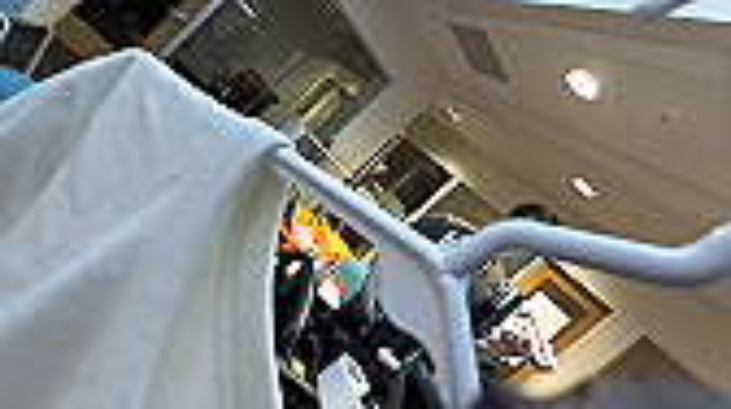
Judging by eye, the point at (376, 97) is 396 centimetres from the camera.
Going straight from the point at (376, 97) to the point at (337, 132) covers 53 centimetres.
Measured from the camera, the point at (337, 132) is 398 centimetres away.
